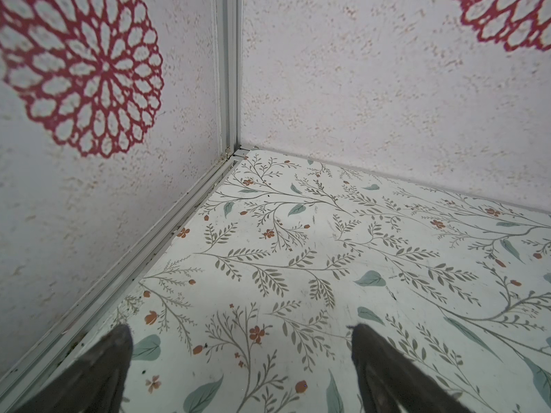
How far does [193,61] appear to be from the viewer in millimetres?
342

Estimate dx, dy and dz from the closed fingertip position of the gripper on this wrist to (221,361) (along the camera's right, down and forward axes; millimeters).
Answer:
(-30, 67, 91)

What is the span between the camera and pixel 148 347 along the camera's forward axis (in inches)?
7.15

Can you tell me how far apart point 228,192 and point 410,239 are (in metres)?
0.245

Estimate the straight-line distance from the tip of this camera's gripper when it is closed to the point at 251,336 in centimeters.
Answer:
12.2

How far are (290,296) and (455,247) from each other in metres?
0.213

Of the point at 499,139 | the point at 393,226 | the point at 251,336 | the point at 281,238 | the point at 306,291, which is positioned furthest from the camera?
the point at 499,139

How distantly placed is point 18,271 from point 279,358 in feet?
0.800

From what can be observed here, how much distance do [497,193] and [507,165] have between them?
0.141ft

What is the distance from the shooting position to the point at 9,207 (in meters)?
0.162

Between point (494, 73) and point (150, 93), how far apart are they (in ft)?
1.471

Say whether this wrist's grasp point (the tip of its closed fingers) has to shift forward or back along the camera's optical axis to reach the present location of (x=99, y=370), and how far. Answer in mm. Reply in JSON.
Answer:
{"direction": "back", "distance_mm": 32}

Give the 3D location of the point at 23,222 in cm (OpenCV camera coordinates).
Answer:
(-22.3, 1.3, 17.5)

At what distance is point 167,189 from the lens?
0.356 m

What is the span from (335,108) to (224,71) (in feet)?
0.682

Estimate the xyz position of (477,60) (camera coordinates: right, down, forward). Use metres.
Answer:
(0.258, -0.178, 0.342)

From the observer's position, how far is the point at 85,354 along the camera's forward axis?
60mm

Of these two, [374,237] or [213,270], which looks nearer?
[213,270]

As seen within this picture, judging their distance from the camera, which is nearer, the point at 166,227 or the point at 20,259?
the point at 20,259

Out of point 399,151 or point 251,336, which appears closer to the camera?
point 251,336

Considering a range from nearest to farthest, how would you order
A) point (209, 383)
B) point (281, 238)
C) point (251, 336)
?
point (209, 383), point (251, 336), point (281, 238)

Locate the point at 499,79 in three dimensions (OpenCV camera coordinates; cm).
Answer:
(28.7, -15.6, 34.9)

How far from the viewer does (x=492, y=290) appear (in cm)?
26.9

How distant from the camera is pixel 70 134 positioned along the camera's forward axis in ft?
0.638

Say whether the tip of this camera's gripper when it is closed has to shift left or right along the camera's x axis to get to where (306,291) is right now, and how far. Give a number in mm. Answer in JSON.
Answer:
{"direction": "right", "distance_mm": 44}

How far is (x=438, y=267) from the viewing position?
28.2 centimetres

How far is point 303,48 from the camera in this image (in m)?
0.382
